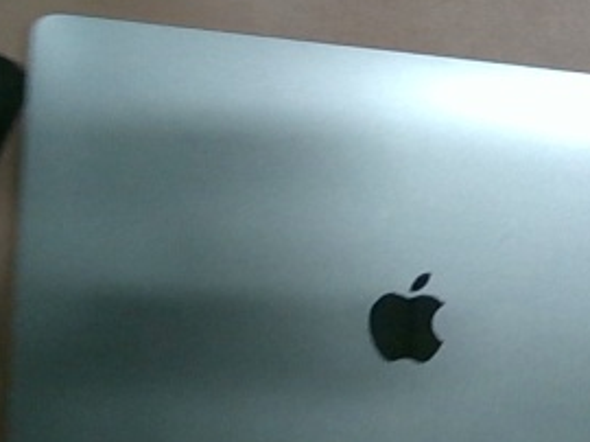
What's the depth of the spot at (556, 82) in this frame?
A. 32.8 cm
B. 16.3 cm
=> A. 32.8 cm
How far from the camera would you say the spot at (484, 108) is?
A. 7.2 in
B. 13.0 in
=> B. 13.0 in
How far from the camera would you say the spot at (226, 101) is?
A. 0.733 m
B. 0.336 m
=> B. 0.336 m
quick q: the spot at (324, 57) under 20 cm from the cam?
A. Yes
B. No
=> B. No
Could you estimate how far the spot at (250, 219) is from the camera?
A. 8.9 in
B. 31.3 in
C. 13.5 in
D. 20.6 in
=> C. 13.5 in
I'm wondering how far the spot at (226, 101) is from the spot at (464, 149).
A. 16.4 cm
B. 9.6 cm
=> B. 9.6 cm
